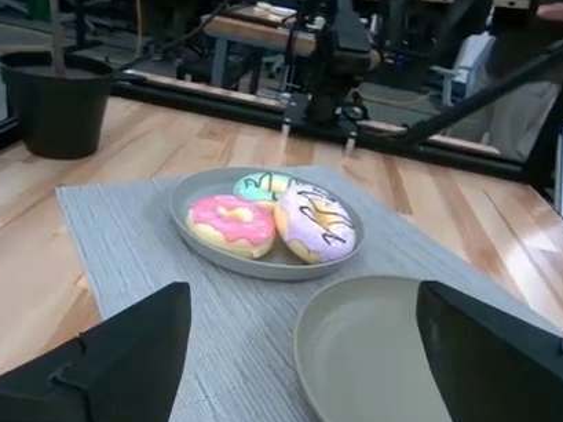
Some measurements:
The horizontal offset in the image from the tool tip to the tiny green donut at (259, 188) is 2.0 centimetres left.
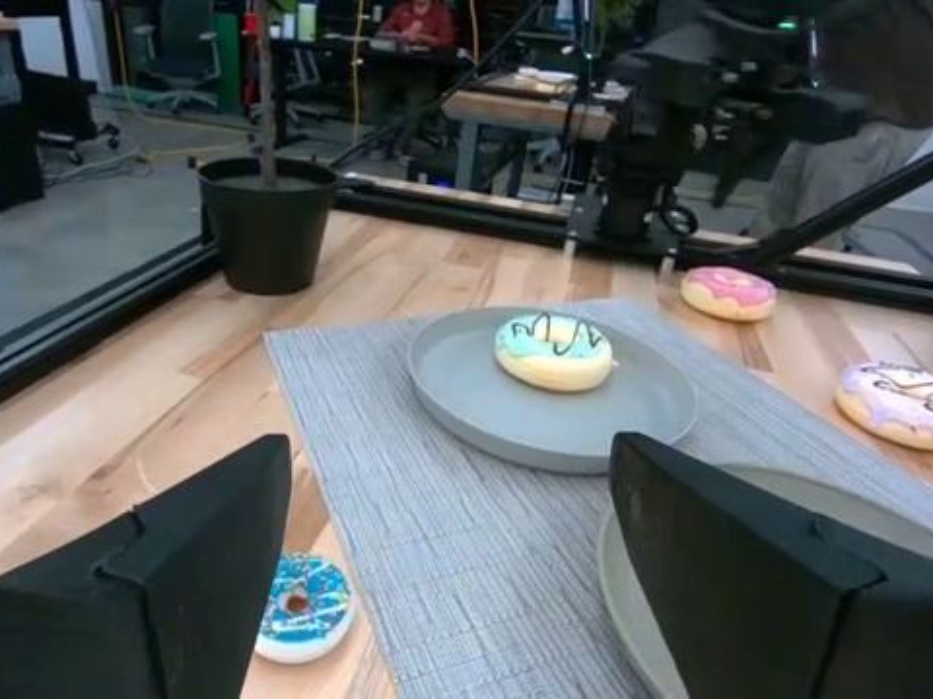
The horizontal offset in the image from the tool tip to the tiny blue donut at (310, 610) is 4.7 centimetres left.
